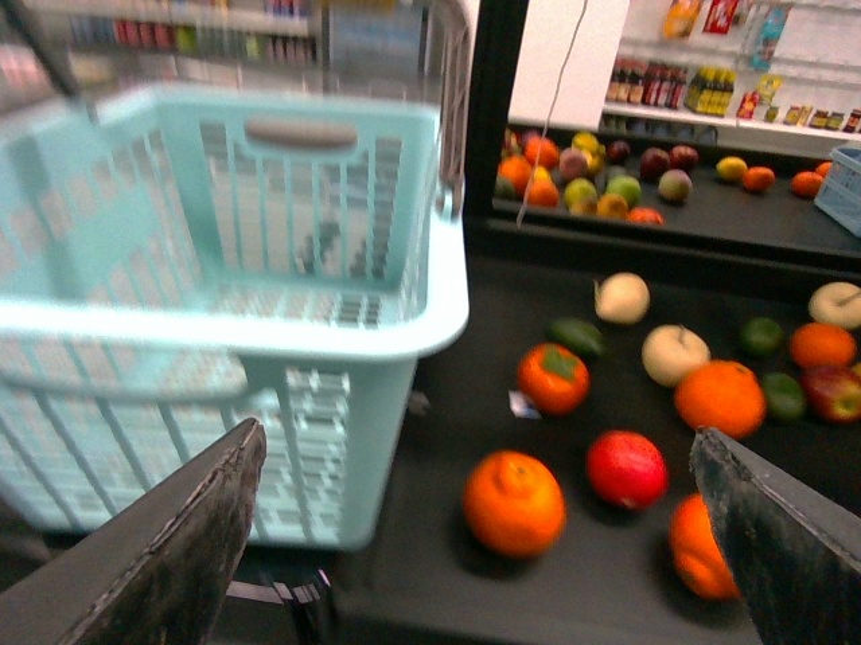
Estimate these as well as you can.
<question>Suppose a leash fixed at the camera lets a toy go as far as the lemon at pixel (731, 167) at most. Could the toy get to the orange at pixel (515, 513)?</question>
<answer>yes</answer>
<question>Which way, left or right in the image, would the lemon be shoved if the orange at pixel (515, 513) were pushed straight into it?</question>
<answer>right</answer>
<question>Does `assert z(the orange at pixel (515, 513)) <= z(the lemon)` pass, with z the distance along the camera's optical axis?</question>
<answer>yes</answer>
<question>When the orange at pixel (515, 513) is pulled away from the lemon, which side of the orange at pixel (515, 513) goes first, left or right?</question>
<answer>left</answer>
